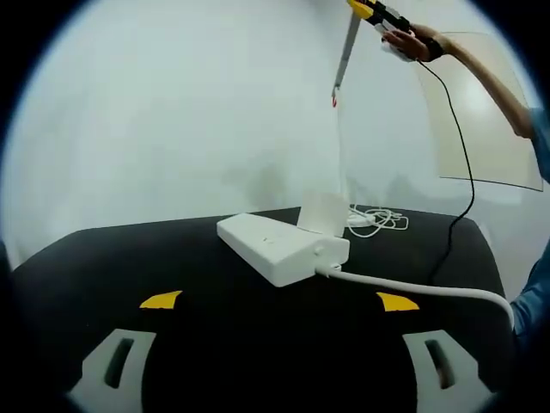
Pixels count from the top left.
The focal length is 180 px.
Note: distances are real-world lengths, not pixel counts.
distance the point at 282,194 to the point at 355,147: 44.8 centimetres
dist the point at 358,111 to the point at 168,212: 93.1 centimetres
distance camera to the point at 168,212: 49.6 centimetres
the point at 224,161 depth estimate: 58.2 centimetres
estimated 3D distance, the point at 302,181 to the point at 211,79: 56.2 centimetres
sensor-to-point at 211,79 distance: 49.9 centimetres
